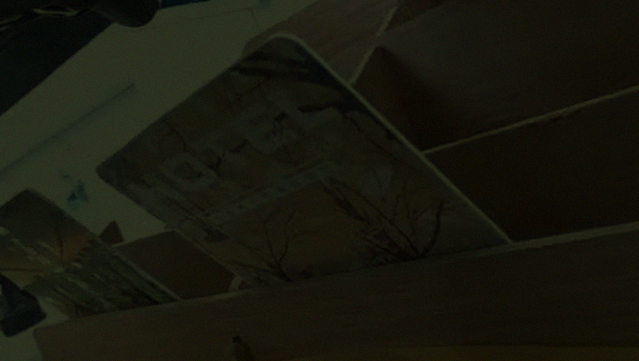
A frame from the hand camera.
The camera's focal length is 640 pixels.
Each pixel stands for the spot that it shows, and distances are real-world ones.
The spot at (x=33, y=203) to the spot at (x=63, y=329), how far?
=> 55 millimeters
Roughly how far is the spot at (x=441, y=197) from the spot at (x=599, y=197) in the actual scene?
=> 35 millimeters
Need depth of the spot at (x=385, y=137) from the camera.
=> 86 millimeters
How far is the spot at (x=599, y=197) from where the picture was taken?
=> 111 millimeters
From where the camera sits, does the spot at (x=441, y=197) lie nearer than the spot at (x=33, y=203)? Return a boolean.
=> true
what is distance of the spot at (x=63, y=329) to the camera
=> 174 millimeters
